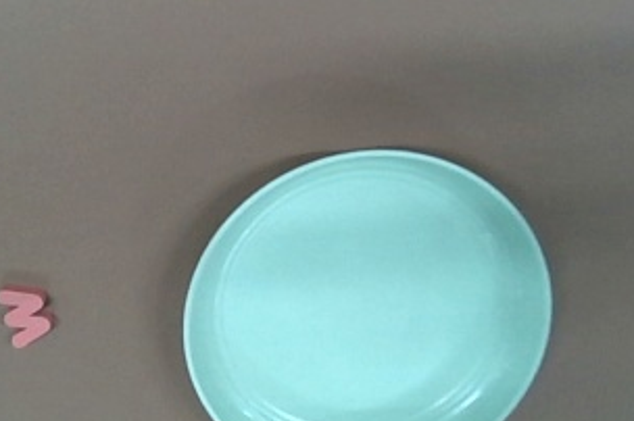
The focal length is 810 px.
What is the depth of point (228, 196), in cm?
43.5
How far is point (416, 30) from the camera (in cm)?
41.1
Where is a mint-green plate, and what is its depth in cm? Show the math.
Position in the image: (370, 301)
Opposite edges: (186, 316), (549, 316)
Size in the image = 549 - 186 = 363 px
Real size ~ 19.7 cm
Distance = focal length * real size / size in the image = 810 * 19.7 / 363 = 44.0 cm
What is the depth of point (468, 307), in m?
0.45
